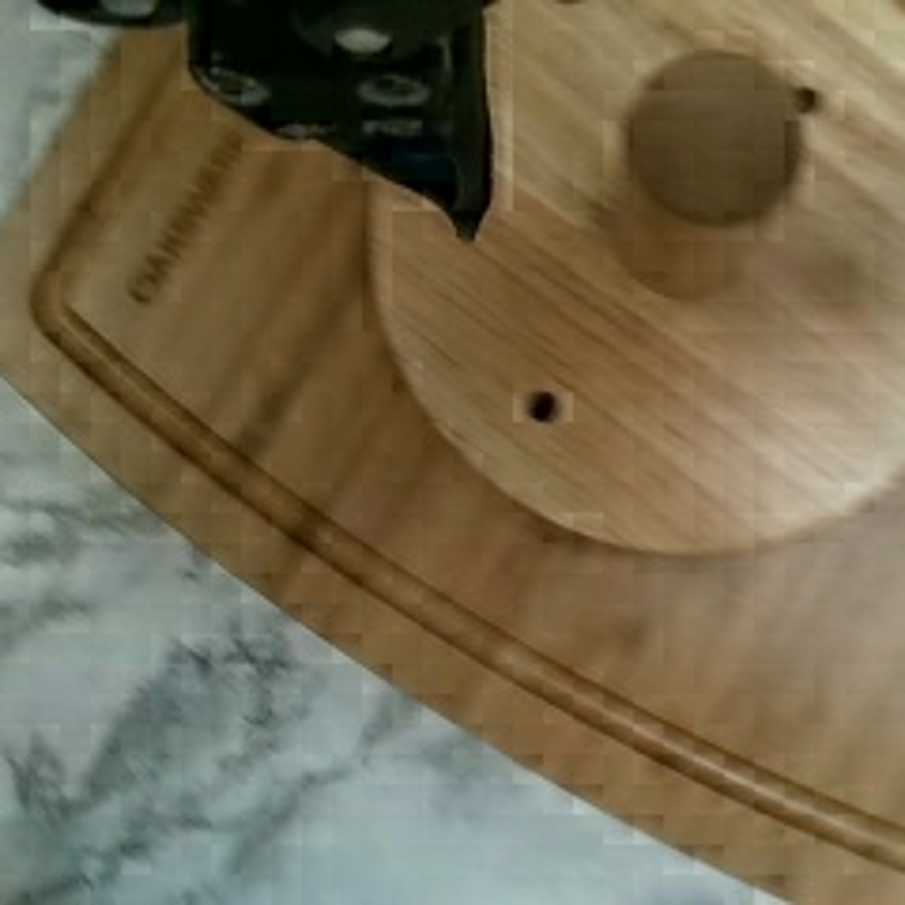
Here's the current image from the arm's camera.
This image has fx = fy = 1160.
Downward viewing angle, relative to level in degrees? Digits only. 81
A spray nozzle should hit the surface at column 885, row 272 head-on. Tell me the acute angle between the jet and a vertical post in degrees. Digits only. 1
